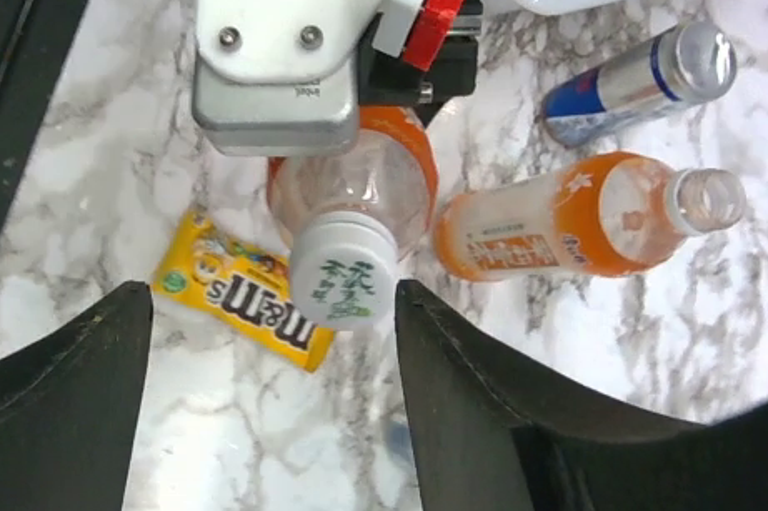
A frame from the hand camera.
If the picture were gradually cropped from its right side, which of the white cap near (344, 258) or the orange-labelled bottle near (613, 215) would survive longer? the white cap
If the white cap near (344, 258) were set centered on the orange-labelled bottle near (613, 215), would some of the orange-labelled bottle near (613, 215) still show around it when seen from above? yes
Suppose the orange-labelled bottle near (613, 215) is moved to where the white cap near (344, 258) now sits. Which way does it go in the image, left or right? left
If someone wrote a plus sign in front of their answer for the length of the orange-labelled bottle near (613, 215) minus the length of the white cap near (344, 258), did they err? no
